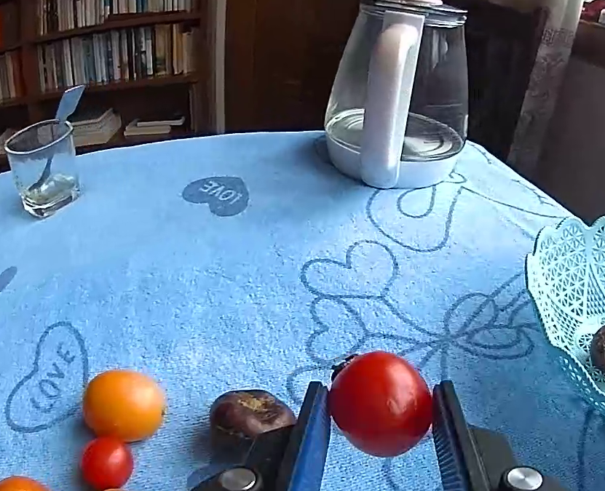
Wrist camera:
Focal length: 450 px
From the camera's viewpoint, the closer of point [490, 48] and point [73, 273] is point [73, 273].
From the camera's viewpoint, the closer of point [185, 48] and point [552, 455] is point [552, 455].
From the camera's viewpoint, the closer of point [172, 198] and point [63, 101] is point [63, 101].
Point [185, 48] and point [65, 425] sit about 175.1 cm from each other.
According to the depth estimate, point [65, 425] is 21.4 cm from the camera.
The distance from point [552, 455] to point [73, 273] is 35.1 cm.
